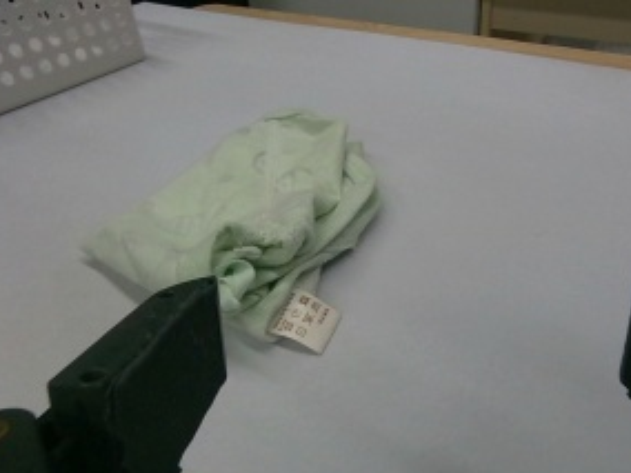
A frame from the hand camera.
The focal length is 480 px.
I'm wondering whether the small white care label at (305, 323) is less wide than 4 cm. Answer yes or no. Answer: Yes
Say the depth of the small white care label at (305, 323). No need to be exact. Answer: 18 cm
